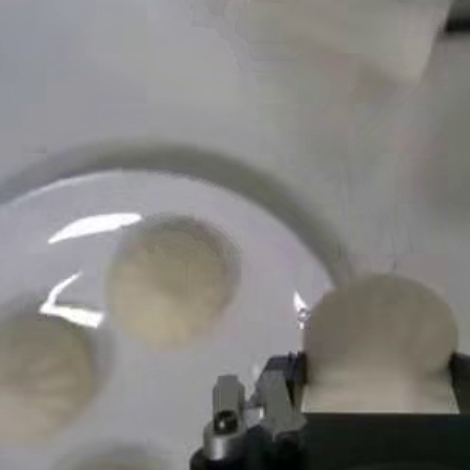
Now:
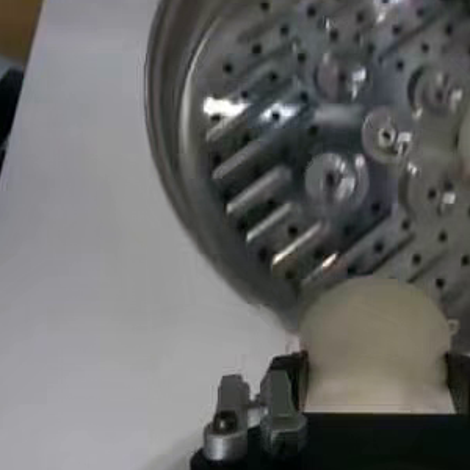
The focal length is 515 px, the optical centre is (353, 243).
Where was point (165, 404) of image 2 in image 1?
[65, 103]
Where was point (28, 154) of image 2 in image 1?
out of view
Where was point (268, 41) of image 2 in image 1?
out of view
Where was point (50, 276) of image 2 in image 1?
out of view
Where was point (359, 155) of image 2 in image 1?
out of view
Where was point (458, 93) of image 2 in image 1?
out of view
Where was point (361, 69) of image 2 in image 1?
out of view
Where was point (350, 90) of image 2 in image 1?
out of view
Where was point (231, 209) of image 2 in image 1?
out of view
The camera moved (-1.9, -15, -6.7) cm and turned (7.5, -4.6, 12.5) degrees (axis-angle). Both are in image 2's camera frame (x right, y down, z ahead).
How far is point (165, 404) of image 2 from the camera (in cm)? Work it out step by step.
Same point in image 1: (65, 103)
Lens distortion: small
With the camera's turn undone = (65, 103) rotated by (-7.5, 4.6, -12.5) degrees = (107, 234)
Shift in y = 234 - 404 = -170 px
Pixels from centre = 234 - 243 = -9 px
Depth = (focal length · move down - pixels from centre · move ahead) / shift = (515 · (-15) - (-9) · (-6.7)) / (-170) = (-7725 - 60.3) / (-170) = -7785.3 / (-170) = 45.8 cm
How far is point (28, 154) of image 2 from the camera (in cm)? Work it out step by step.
Same point in image 1: out of view, so can't triangulate
Depth by eye ≈ 46.5 cm
